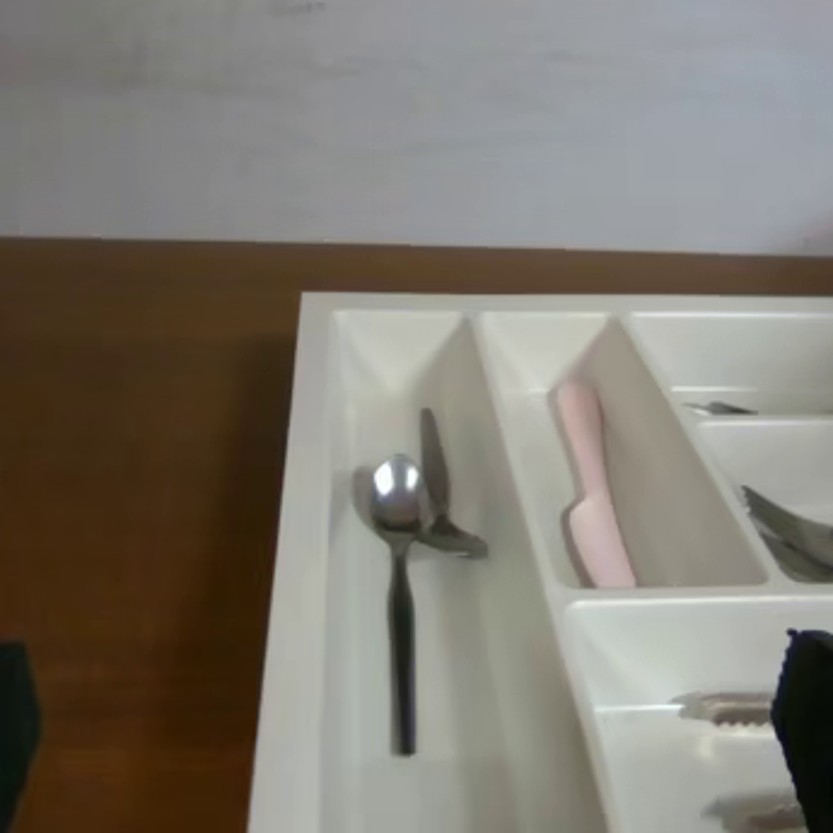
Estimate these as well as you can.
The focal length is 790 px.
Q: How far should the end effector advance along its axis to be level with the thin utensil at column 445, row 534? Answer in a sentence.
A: For the fingertips to be even with the thin utensil at column 445, row 534, the arm must advance 21.0 cm.
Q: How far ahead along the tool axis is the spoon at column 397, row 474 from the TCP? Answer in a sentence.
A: Looking down the gripper's axis, the fingertips are behind the spoon at column 397, row 474 by 21.9 cm.
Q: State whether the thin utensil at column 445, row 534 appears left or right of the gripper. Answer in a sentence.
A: To bring the tool in line with the thin utensil at column 445, row 534, nudge it right.
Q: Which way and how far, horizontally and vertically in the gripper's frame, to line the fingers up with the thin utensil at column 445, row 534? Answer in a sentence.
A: Aligning the claw with the thin utensil at column 445, row 534 in the end effector's frame takes 1.5 cm right and 13.0 cm down.
